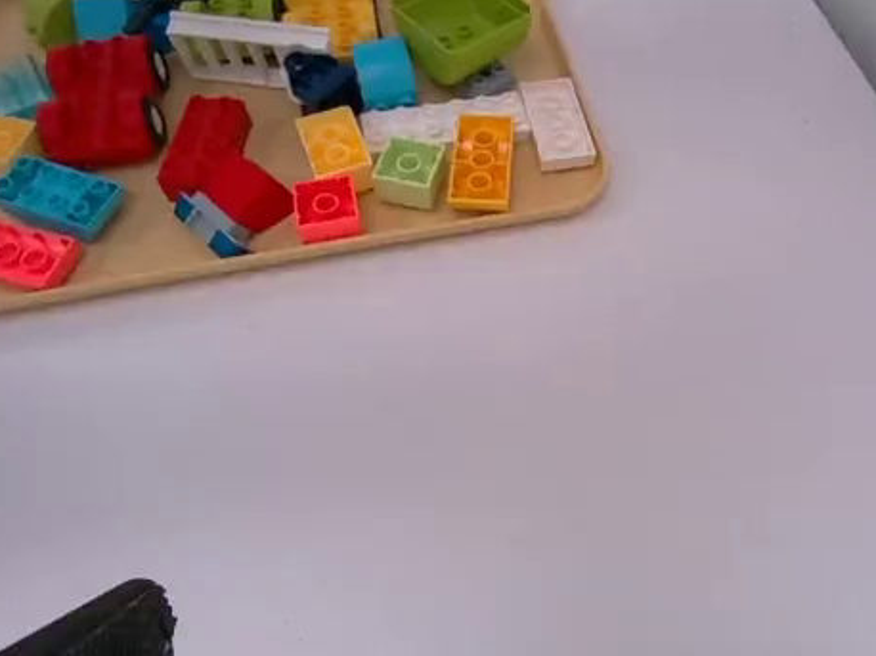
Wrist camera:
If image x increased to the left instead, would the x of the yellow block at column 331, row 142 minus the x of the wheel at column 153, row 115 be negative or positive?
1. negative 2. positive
1.
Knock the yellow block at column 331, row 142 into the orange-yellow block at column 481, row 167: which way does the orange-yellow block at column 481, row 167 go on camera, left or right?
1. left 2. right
2.
